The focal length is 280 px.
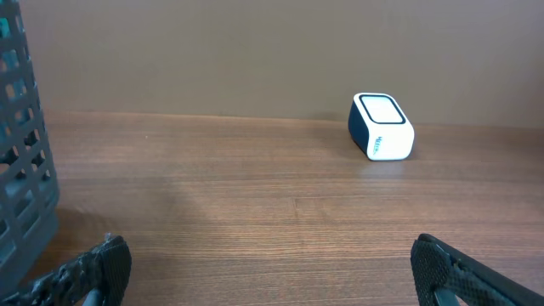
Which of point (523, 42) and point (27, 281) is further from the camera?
point (523, 42)

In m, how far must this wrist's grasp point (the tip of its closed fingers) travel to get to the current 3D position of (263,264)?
0.213

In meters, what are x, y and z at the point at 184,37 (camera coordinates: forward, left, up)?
(0.522, 0.168, 0.220)

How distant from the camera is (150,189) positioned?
381 millimetres

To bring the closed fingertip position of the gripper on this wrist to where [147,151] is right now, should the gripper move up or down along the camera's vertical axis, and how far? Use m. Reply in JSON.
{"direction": "up", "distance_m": 0.036}

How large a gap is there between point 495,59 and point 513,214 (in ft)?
1.242

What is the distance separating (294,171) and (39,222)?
0.318 m

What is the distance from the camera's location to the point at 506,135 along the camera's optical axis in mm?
642

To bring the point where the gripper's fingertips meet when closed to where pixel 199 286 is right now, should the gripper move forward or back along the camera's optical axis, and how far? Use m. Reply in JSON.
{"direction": "forward", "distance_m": 0.169}

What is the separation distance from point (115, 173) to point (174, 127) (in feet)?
0.553

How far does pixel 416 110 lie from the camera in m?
0.641

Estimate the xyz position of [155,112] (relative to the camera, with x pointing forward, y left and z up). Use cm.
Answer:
(59.4, 25.5, 8.8)

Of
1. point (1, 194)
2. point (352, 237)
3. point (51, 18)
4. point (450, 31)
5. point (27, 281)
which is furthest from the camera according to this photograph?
point (450, 31)

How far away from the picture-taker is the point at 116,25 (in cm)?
50.1

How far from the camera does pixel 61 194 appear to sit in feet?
1.172

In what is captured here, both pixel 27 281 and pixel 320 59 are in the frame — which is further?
pixel 320 59

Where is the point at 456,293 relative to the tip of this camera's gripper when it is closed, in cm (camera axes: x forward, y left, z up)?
(-2.3, -4.9, -0.3)

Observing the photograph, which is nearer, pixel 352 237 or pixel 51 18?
pixel 352 237

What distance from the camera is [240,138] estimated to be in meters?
0.528

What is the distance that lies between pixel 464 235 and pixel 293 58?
41.6 centimetres

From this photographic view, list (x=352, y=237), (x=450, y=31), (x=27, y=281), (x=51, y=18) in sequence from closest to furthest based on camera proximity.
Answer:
(x=27, y=281) < (x=352, y=237) < (x=51, y=18) < (x=450, y=31)

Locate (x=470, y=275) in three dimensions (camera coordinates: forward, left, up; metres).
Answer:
(0.070, -0.051, -0.031)

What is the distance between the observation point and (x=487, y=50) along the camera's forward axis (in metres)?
0.580

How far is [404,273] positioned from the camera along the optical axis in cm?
29.3

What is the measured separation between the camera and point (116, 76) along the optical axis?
1.798 ft

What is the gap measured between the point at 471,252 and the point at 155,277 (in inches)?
14.04

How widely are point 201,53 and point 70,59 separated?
0.819ft
